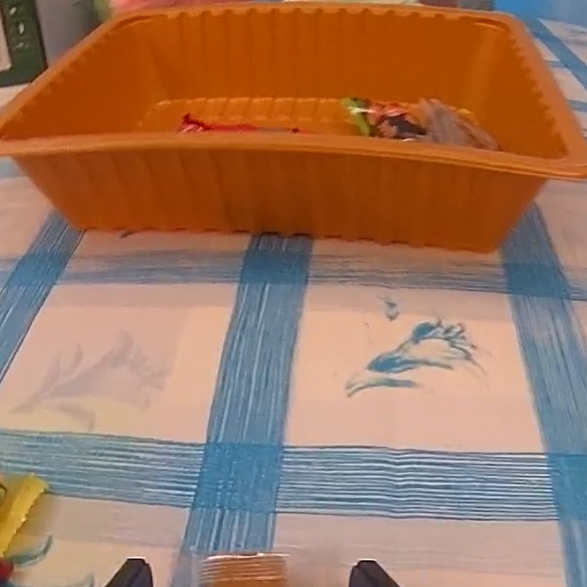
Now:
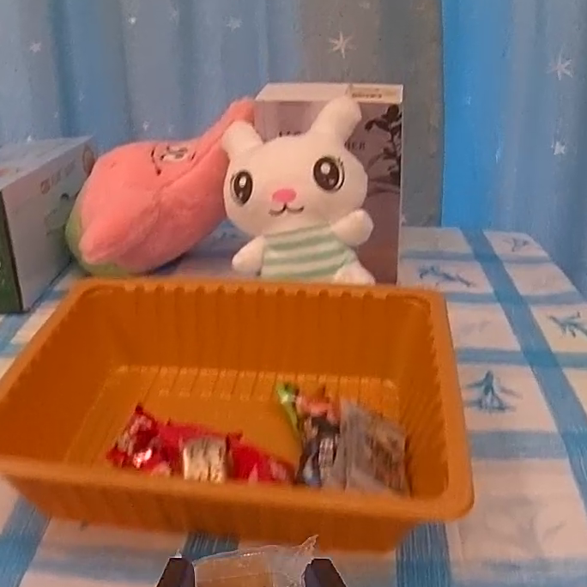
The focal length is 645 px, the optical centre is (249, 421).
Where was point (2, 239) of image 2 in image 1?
[25, 0]
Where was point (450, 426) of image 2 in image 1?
[556, 108]
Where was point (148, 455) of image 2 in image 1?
hidden
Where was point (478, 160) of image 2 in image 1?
out of view
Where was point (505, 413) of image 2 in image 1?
out of view
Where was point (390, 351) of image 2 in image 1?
[465, 76]
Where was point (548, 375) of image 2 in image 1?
out of view
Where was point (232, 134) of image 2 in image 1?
out of view
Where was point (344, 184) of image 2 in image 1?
out of view
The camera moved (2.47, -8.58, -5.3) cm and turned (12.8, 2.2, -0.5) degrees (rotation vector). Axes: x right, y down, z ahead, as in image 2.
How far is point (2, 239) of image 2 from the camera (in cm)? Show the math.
In image 1: (25, 0)
Lens distortion: too large to triangulate
Depth by eye ≈ 55.7 cm
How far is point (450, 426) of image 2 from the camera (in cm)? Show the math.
In image 1: (556, 108)
Lens distortion: too large to triangulate
Depth by eye ≈ 32.6 cm
